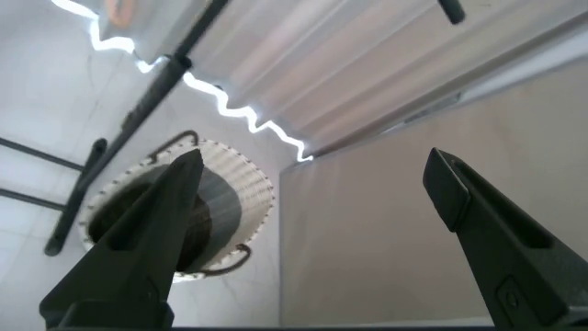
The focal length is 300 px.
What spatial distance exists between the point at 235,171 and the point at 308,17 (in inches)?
26.41

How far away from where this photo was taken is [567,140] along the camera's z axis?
92.1 centimetres

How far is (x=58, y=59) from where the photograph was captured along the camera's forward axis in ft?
3.51

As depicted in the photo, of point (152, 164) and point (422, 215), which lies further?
point (422, 215)

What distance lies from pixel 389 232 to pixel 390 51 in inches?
30.08

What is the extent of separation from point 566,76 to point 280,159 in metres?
1.32

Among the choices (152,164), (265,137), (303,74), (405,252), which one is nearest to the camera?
(152,164)

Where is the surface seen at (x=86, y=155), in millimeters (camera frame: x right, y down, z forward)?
(-719, -20, 1016)

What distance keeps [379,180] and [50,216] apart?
1198 millimetres

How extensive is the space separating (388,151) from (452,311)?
0.67m

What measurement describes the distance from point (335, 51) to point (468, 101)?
58.0 cm

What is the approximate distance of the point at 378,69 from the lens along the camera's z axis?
1.36 m

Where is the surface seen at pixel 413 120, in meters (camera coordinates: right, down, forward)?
(0.541, -0.186, 1.345)

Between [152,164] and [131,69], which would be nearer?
[152,164]

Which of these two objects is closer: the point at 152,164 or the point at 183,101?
the point at 152,164

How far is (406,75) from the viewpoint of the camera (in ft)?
4.53

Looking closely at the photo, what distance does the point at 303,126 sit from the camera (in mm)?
1739

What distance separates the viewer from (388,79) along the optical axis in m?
1.41

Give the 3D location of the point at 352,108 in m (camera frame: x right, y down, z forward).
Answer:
(0.308, -0.282, 1.582)

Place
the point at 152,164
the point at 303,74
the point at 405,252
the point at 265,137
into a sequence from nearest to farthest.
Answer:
the point at 152,164 < the point at 405,252 < the point at 303,74 < the point at 265,137

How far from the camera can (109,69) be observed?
1.21 m

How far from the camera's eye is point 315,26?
1189 mm

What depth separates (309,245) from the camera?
140.6cm
